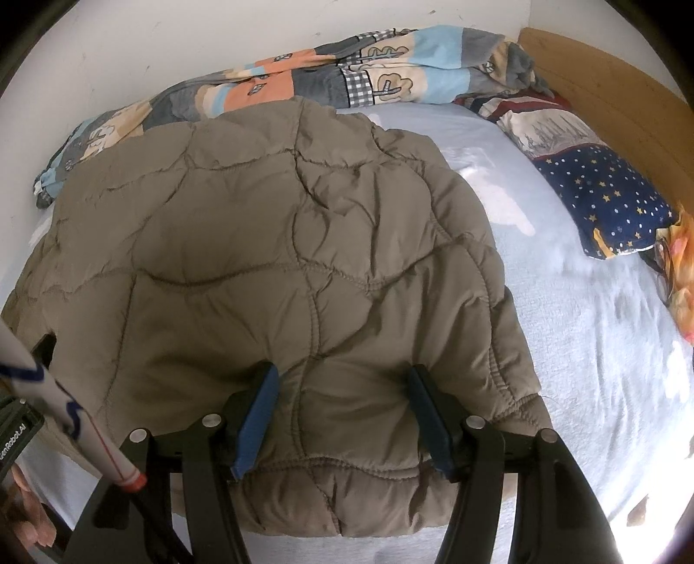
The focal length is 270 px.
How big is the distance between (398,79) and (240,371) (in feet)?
2.144

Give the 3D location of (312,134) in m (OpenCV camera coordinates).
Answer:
(-0.023, -0.124, 0.173)

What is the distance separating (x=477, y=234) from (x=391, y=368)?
96mm

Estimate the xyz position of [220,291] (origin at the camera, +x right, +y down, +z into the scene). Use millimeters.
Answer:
(-56, -3, 113)

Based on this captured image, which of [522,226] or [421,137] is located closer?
[421,137]

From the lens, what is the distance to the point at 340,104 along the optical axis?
0.487m

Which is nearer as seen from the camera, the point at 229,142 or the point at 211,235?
the point at 211,235

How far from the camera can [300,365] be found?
10.9cm

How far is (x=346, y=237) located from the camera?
0.136 metres

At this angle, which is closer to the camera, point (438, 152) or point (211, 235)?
point (211, 235)

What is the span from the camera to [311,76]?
0.453 metres

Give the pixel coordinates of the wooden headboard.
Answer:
(616, 96)

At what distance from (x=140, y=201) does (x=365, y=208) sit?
0.150 metres

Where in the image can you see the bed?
[586, 347]

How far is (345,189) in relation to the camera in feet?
0.514

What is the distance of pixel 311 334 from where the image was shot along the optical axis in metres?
0.115

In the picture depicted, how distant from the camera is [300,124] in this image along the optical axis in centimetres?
17.4

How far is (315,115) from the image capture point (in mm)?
181

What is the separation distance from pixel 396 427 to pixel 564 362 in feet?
0.628
